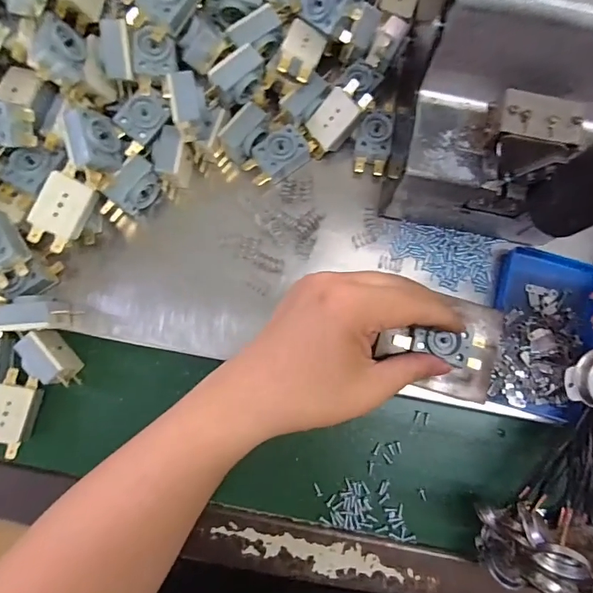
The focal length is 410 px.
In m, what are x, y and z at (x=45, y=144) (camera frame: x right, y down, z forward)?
(-0.166, -0.101, 0.282)

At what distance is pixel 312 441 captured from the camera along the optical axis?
1.029 ft

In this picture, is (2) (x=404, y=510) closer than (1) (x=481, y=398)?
No

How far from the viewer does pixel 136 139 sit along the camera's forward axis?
11.75 inches

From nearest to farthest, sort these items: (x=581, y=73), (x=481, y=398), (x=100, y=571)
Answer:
(x=581, y=73) → (x=100, y=571) → (x=481, y=398)

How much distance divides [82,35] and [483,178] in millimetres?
285

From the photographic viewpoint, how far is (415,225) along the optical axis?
30.9cm

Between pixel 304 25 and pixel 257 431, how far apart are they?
10.97 inches

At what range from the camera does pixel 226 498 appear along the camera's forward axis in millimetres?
311

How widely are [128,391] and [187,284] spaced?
93mm

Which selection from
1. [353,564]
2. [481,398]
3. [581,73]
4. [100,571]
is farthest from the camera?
[353,564]

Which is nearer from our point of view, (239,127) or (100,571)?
(100,571)

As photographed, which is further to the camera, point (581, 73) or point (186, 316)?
point (186, 316)

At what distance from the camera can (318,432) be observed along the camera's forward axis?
0.314 metres

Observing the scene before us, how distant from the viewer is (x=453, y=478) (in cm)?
30.6

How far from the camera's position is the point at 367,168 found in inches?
12.49

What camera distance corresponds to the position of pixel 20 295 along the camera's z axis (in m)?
0.291

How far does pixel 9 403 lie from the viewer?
0.302 m

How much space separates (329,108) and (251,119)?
0.058m

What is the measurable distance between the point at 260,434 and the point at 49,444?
18.2cm

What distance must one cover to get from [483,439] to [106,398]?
28.7 cm

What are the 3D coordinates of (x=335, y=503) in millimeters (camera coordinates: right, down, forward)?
(29, 151, 304)

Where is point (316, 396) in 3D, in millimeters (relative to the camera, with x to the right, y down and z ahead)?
(11, 54, 224)
